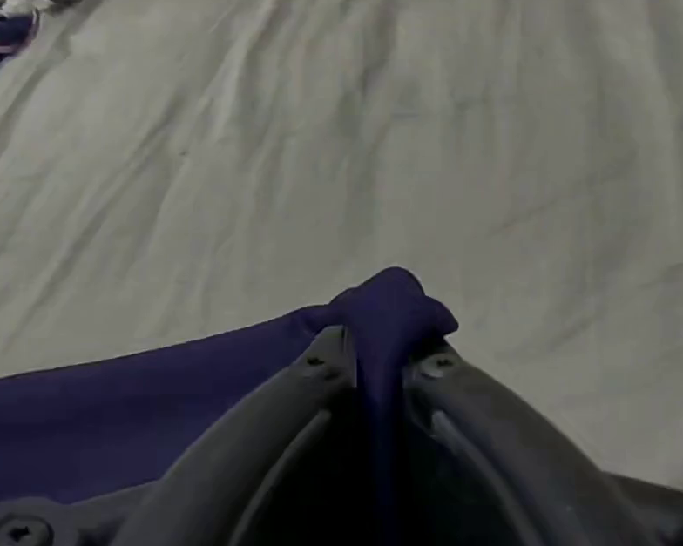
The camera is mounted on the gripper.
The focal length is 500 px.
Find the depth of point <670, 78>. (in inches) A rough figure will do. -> 8
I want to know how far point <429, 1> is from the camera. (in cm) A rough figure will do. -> 29
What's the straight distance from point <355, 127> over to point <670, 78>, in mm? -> 174
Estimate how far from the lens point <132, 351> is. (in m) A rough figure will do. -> 0.23
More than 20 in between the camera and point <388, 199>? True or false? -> False.
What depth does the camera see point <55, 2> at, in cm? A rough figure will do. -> 52
